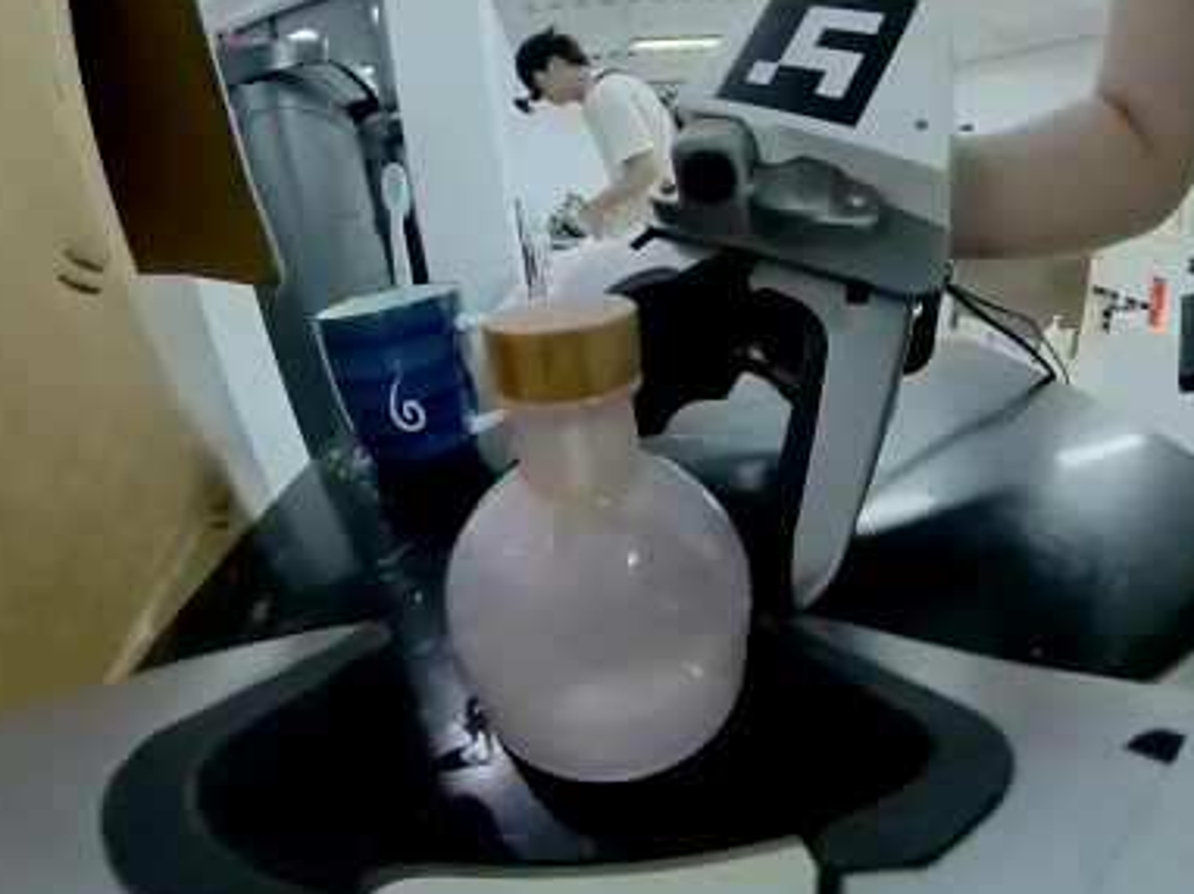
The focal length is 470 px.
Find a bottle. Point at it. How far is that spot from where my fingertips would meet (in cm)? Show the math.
Where the fingertips would meet: at (612, 603), depth: about 11.0 cm
Bottle: at (595, 601), depth: about 9.7 cm
Ahead = object depth - fingertip depth = 9.7 - 11.0 = -1.3 cm
Right of the fingertips: about -0.5 cm
Down from the fingertips: about -0.7 cm
Straight-line distance = sqrt(ahead^2 + right^2 + down^2) = sqrt((-1.3)^2 + (-0.5)^2 + (-0.7)^2) = 1.6 cm
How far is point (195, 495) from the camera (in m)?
0.173
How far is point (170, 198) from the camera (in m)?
0.193
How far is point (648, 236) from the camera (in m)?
0.172
